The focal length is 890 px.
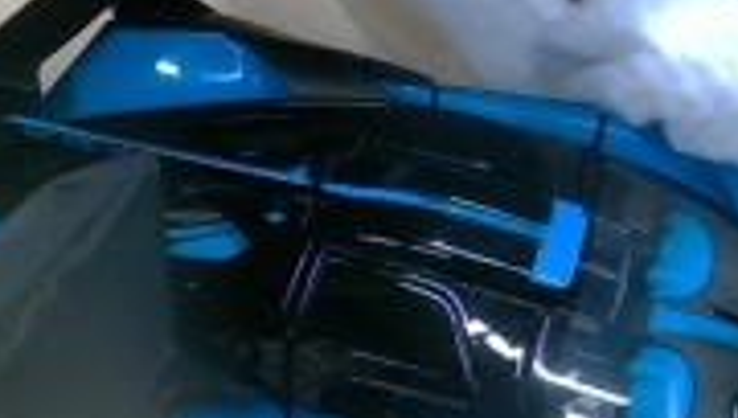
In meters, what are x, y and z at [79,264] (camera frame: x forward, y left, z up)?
(0.071, 0.022, -0.004)

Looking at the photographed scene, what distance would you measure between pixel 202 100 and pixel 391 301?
4.8cm

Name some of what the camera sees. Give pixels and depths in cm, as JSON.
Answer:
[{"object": "wipe", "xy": [674, 38], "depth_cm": 9.8}]

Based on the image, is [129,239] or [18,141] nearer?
[129,239]

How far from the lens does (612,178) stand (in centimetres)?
10.8

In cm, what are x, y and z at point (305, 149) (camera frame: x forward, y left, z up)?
(10.9, 0.8, 0.7)

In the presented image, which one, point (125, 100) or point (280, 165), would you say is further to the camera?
point (125, 100)

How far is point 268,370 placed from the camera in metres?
0.095

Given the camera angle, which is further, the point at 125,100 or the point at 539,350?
the point at 125,100

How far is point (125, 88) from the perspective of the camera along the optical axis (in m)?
0.127

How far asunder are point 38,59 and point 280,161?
50mm

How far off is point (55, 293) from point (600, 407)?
55mm

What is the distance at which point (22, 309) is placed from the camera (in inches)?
2.51

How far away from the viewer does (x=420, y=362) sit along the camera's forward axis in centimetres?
9.3

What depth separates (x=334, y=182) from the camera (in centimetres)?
9.5

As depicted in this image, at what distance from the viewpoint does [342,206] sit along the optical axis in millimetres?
93

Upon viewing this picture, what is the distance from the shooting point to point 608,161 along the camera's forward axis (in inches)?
4.26
